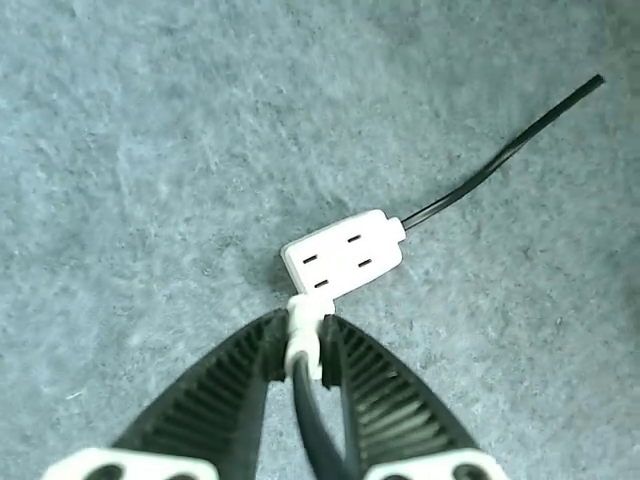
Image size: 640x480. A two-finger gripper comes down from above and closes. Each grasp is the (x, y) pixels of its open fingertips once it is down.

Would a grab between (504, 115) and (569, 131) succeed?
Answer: No

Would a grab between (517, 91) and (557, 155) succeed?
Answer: Yes

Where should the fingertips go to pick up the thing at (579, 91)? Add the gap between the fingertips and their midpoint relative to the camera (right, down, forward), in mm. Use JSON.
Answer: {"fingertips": [[524, 102], [554, 142]], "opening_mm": 27, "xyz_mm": [109, -62, 238]}

